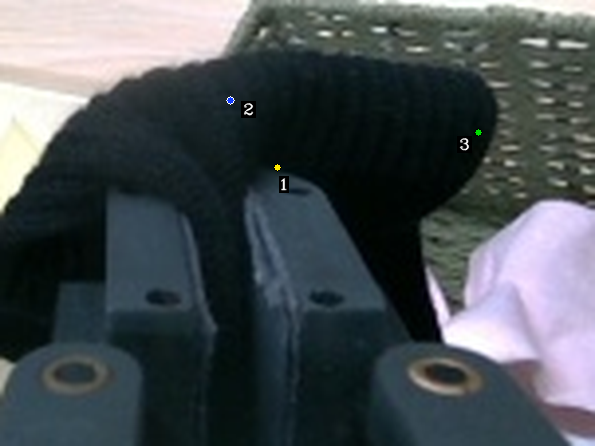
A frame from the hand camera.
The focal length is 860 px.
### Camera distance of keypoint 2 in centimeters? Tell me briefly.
About 11.9 cm from the camera.

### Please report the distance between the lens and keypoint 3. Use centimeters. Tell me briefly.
It's roughly 13.6 cm from the lens.

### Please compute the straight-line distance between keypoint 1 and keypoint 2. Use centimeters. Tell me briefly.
Roughly 1.3 cm.

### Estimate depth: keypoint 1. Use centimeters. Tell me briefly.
12.6 cm.

